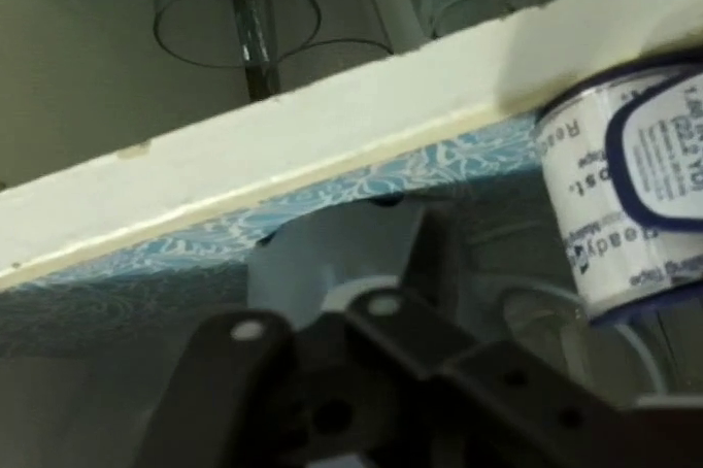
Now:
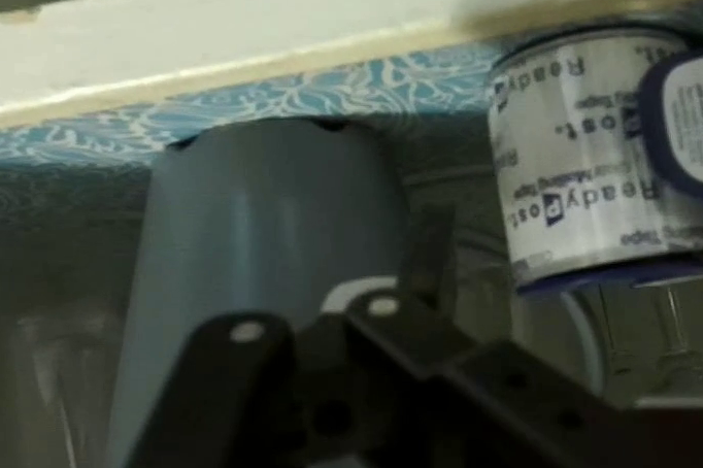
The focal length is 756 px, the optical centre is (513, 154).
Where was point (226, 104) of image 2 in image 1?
[307, 200]
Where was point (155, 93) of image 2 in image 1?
[250, 199]
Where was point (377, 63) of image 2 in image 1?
[432, 147]
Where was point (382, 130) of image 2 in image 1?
[440, 201]
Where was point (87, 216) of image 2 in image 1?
[191, 312]
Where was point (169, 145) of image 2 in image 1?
[259, 241]
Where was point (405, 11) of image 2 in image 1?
[450, 102]
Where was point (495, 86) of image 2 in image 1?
[534, 152]
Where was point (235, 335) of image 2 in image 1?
on the gripper
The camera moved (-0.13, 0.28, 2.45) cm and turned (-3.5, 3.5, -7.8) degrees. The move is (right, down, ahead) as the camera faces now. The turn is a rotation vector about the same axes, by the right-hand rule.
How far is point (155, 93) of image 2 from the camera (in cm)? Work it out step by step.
Match in image 1: (250, 199)
Lens distortion: small
Corrected for the turn = (250, 199) rotated by (3.5, -3.5, 7.8) degrees = (197, 113)
Parallax in x = 197 − 155 = 42 px
Pixels from centre = 197 − 513 = -316 px
Depth = (focal length × move right − pixels from centre × move ahead) / parallax = (756 × (-0.13) − (-316) × 2.45) / 42 = (-98.28 − (-774.2)) / 42 = 675.92 / 42 = 16.1 cm
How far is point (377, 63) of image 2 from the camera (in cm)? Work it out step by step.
Match in image 1: (432, 147)
Lens distortion: small
Corrected for the turn = (432, 147) rotated by (3.5, -3.5, 7.8) degrees = (390, 86)
Parallax in y = 86 − 63 = 23 px
Pixels from centre = 86 − 154 = -68 px
Depth = (focal length × move down − pixels from centre × move ahead) / parallax = (756 × 0.28 − (-68) × 2.45) / 23 = (211.68 − (-166.6)) / 23 = 378.28 / 23 = 16.4 cm
